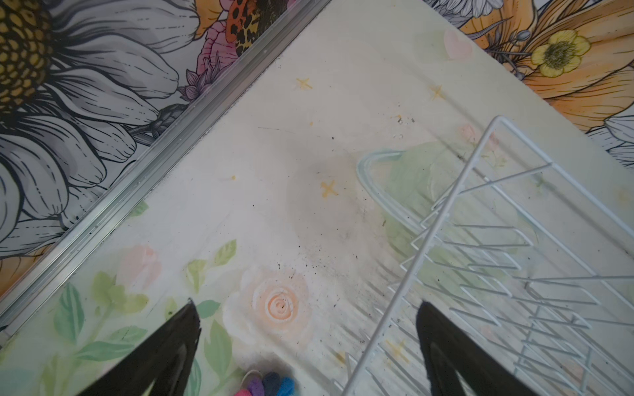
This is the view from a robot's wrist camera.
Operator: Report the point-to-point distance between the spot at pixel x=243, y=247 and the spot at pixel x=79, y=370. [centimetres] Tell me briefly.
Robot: About 17.1cm, straight-line.
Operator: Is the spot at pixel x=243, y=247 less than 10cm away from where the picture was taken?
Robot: No.
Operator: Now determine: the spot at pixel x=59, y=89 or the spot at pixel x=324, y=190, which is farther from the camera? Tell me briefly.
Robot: It would be the spot at pixel x=324, y=190.
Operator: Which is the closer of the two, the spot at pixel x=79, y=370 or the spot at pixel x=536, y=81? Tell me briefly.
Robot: That's the spot at pixel x=79, y=370.
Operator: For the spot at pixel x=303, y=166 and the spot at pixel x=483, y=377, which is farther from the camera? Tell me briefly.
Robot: That's the spot at pixel x=303, y=166.
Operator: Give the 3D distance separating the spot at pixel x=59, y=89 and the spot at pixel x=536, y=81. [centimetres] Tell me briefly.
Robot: 60.7cm
